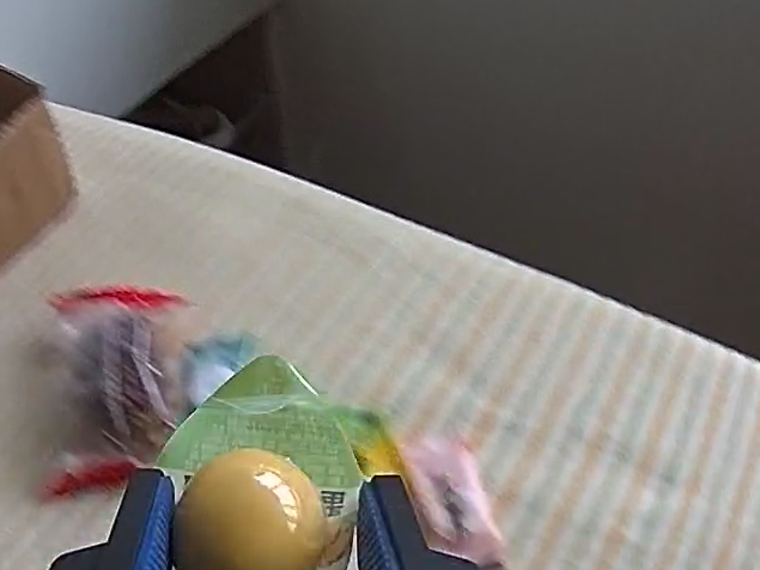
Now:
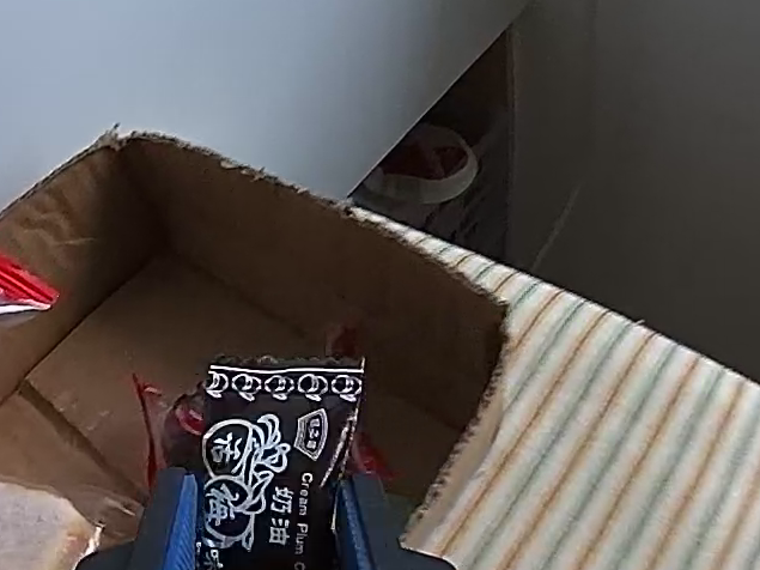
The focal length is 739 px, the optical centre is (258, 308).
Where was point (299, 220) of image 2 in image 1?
out of view
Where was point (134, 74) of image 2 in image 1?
out of view
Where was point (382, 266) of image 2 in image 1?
[0, 89]
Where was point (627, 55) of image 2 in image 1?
[355, 33]
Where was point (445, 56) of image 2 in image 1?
[187, 35]
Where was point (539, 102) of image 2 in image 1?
[294, 83]
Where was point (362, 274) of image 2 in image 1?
out of view
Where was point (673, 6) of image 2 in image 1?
out of view
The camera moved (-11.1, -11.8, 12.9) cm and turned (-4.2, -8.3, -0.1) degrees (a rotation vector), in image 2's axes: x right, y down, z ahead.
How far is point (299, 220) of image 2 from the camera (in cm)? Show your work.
Same point in image 1: out of view, so can't triangulate
Estimated depth ≈ 22.3 cm
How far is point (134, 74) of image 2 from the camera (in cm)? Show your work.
Same point in image 1: out of view, so can't triangulate
Estimated depth ≈ 31.2 cm
